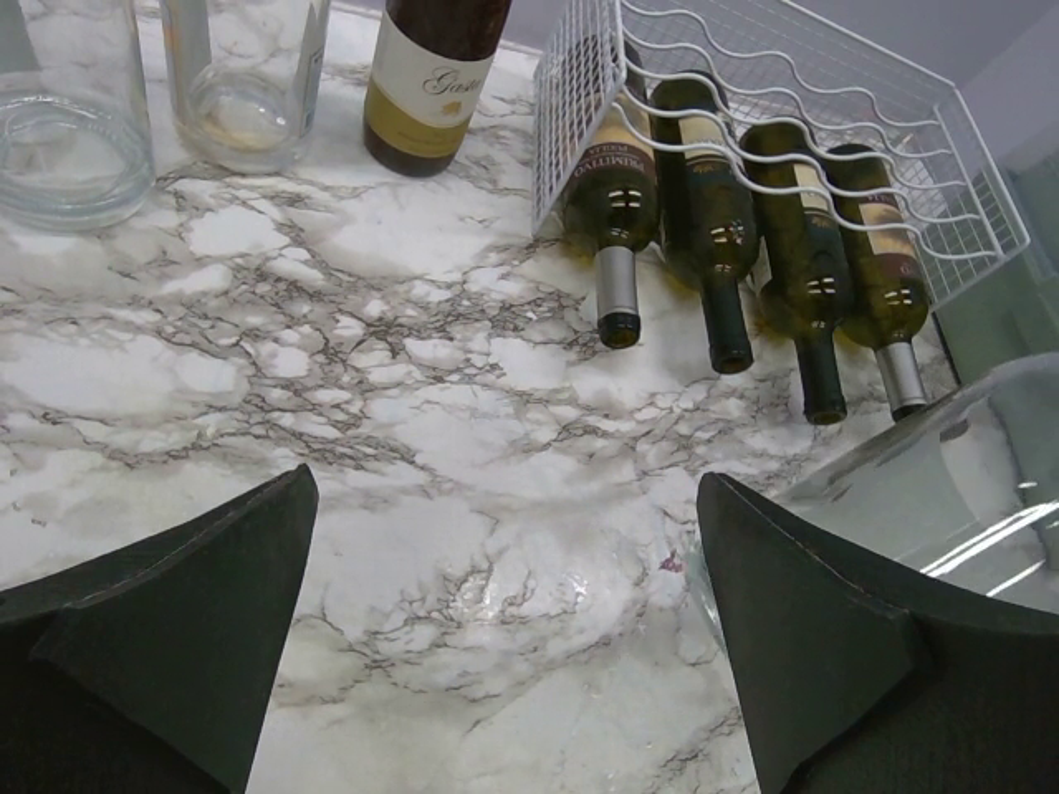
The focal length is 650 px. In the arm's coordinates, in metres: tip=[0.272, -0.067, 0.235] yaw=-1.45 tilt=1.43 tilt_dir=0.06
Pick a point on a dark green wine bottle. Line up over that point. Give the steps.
Dark green wine bottle: pixel (803, 285)
Going straight down, the gripper lands at: (360, 657)
Offset right in the picture: about 0.298 m
Offset up in the picture: about 0.285 m
Picture right, in the arm's axes = (cos(yaw), sin(yaw)) = (cos(-1.45), sin(-1.45)) = (0.121, -0.993)
Picture up, in the arm's axes = (-sin(yaw), cos(yaw)) = (0.993, 0.121)
Move = offset right * picture right + offset up * picture up = 0.298 * (0.121, -0.993) + 0.285 * (0.993, 0.121) = (0.319, -0.261) m
Goal = tip + move = (0.272, -0.067) + (0.319, -0.261) = (0.591, -0.328) m
Length of the move = sqrt(0.319^2 + (-0.261)^2) = 0.412 m
Already lined up (within 0.02 m)? 0.412 >= 0.02, so no
